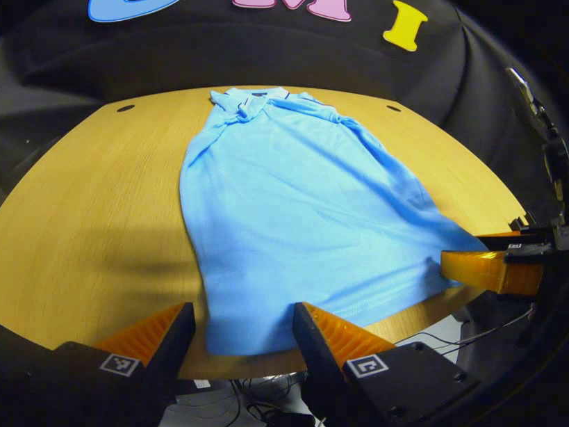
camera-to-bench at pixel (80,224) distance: 0.162 metres
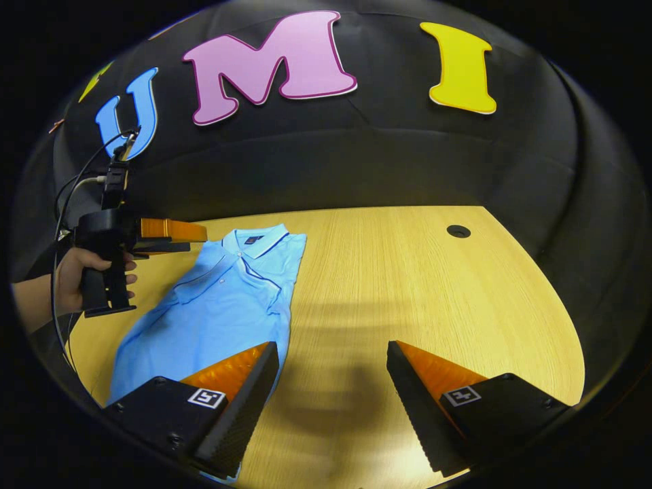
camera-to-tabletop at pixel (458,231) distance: 0.383 metres
